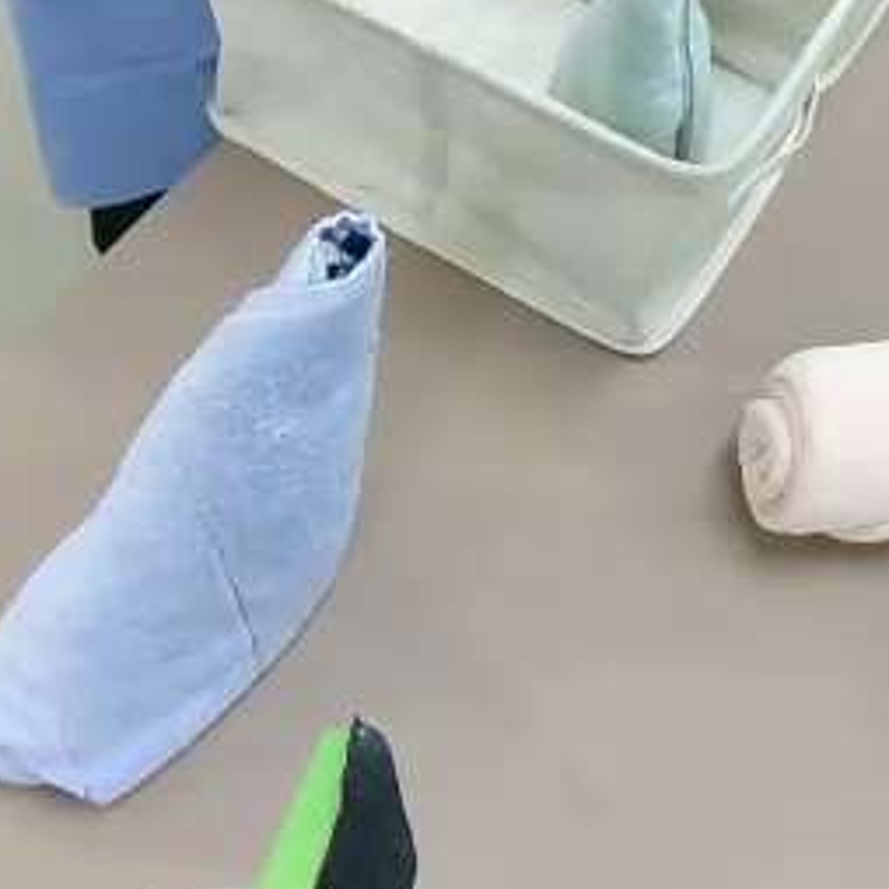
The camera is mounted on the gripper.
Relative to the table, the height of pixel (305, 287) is 7.4 inches.
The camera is 20.4 inches above the table.
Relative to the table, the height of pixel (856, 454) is 2.8 inches.
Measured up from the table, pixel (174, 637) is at 2.6 inches.
